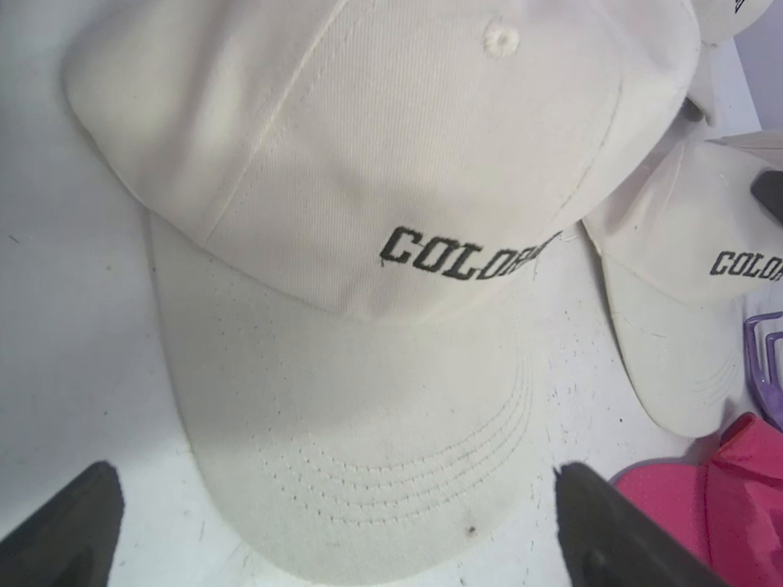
Relative to the gripper, the pink cap at (755, 510) is on the right.
The approach depth from the fingertips to the pink cap at (755, 510) is about ninety-five millimetres.
